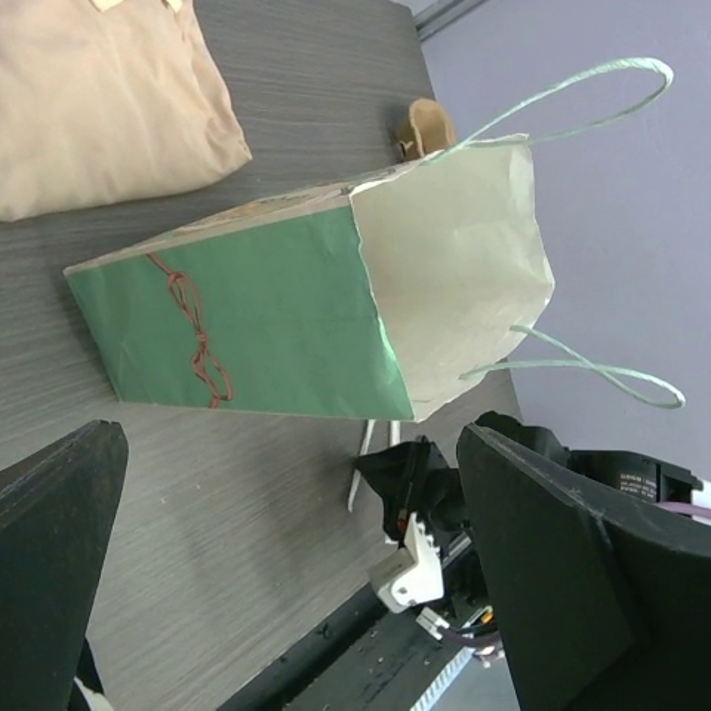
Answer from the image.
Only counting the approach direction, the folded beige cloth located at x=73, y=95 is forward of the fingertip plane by 34.8 cm.
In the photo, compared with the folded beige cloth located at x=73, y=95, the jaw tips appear lower.
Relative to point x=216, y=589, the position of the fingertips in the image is higher.
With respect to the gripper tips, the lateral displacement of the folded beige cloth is 16.6 cm left.
